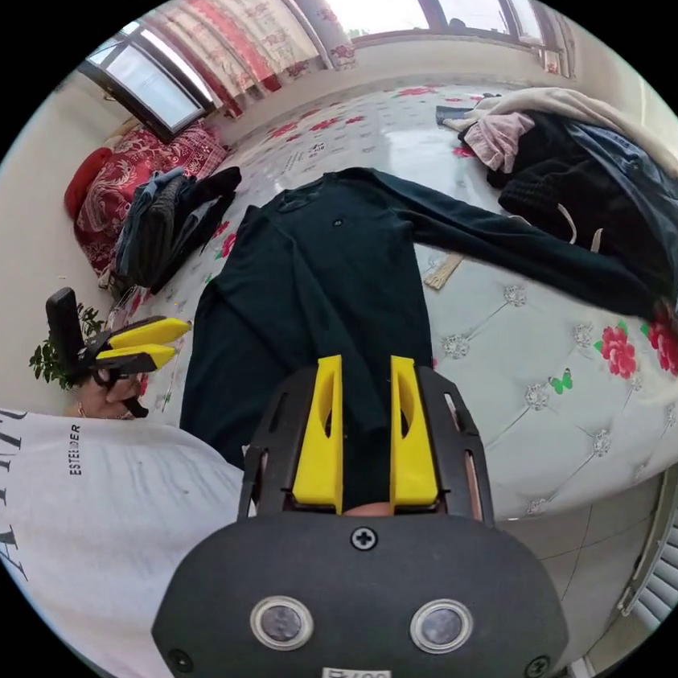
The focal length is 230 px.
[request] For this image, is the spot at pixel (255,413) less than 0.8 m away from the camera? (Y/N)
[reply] Y
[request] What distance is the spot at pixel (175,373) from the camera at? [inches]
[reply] 23.6 in
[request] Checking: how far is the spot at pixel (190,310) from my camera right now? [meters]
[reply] 0.682 m
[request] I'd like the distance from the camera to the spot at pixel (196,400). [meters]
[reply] 0.472 m
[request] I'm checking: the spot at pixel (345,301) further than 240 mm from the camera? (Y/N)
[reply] Y
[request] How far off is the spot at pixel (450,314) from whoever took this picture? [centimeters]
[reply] 35.4 cm
